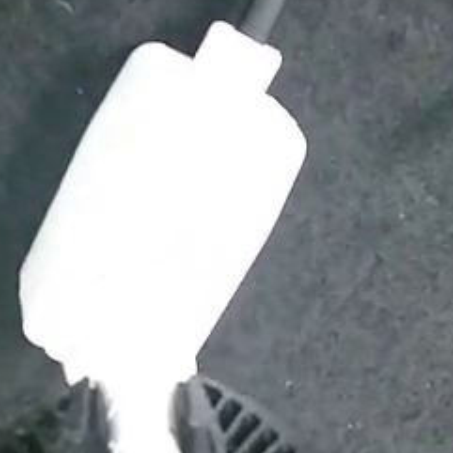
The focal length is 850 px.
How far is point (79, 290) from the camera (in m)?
0.14
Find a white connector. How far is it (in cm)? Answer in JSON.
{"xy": [187, 162], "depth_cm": 13.2}
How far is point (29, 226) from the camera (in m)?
0.14
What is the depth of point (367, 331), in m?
0.17
